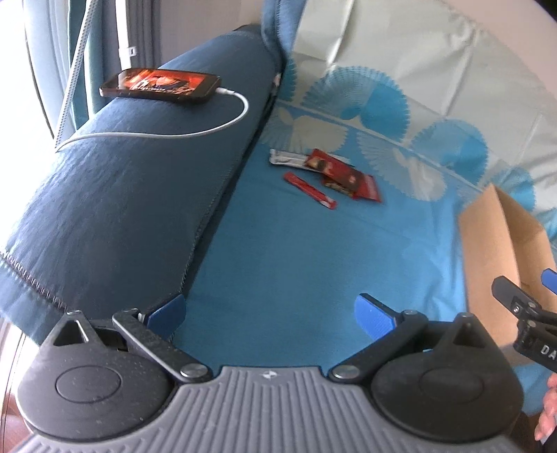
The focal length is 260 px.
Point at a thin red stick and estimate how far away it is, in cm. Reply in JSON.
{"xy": [309, 191], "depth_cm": 46.0}
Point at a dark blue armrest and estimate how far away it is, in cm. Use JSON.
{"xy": [122, 195], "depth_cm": 20.5}
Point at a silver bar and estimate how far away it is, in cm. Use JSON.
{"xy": [287, 159], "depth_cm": 48.9}
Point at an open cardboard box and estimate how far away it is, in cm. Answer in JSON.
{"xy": [494, 244], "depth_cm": 36.9}
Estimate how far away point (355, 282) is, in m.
0.384
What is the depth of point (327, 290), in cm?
36.9
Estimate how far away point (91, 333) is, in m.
0.069
